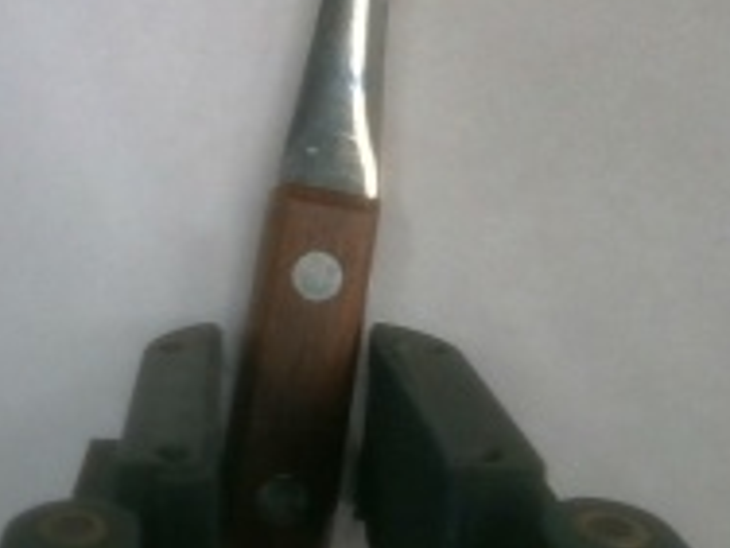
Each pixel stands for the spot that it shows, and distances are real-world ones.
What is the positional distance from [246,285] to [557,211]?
1.62 inches

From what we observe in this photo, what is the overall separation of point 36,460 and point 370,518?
0.045 m

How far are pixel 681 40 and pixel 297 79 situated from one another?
0.049 meters

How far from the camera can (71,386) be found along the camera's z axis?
0.104 metres

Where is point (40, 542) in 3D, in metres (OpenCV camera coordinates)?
(-0.025, 0.020, 0.060)

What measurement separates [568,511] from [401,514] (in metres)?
0.016

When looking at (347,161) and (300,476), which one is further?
(347,161)

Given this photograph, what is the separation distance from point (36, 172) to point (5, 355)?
0.078ft

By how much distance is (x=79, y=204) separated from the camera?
104 mm

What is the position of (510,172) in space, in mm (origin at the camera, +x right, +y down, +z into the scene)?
(18, -13, 114)

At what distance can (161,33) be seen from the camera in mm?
106

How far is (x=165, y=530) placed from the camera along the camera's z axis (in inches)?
2.58

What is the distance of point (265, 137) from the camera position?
0.109m

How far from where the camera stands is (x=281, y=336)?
8.7cm

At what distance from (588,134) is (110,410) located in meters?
0.071

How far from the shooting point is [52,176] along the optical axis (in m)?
0.104

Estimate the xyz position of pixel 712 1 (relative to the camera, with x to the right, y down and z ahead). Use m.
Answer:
(0.043, -0.034, 0.119)

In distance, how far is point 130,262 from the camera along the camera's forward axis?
0.105 m

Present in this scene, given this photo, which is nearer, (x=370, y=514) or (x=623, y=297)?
(x=370, y=514)

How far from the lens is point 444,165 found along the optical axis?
11.3 cm

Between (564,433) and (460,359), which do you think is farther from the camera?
(564,433)
